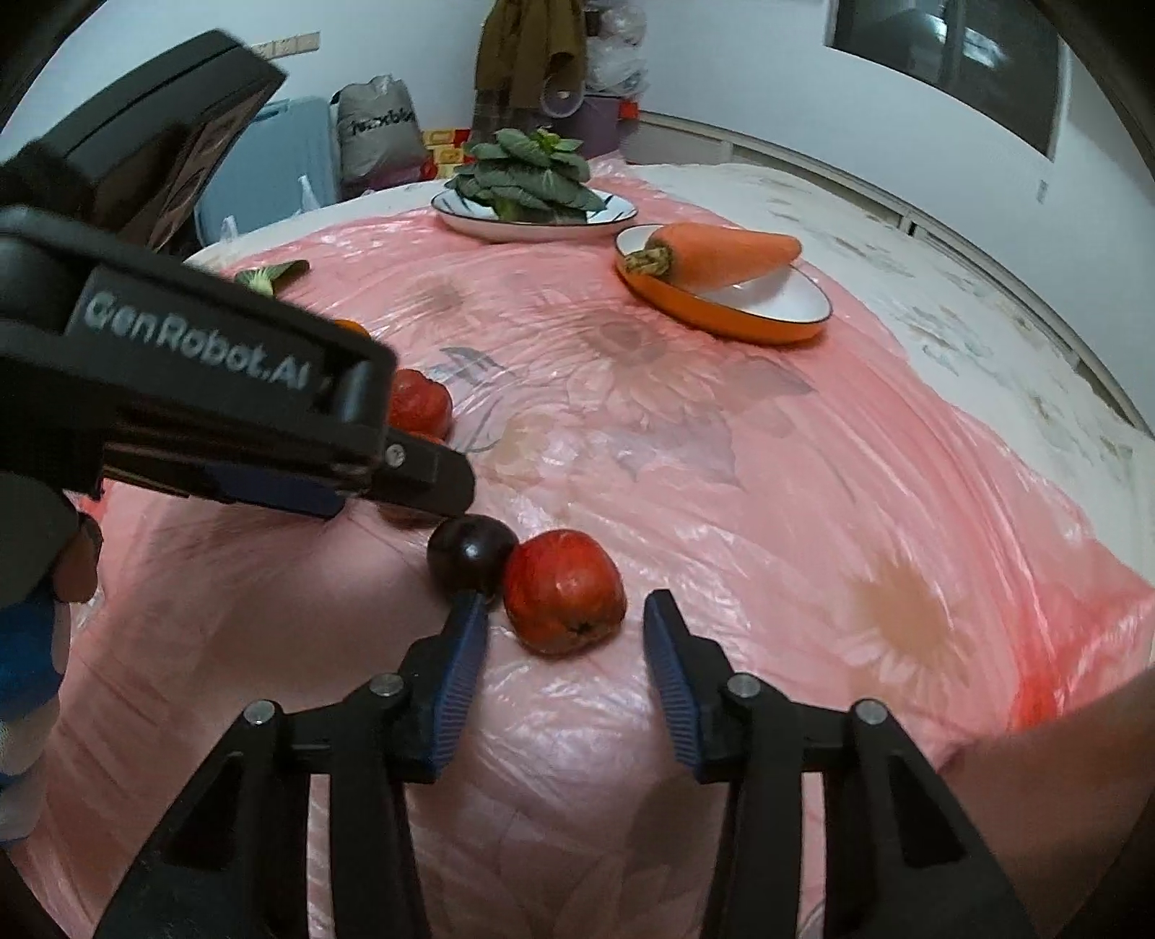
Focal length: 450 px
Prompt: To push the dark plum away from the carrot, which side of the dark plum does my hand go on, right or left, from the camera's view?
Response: right

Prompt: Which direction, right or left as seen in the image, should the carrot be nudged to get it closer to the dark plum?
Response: left

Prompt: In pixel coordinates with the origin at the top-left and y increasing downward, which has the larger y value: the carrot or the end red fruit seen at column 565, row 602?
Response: the end red fruit

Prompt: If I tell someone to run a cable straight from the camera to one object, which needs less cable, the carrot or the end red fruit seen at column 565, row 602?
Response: the end red fruit

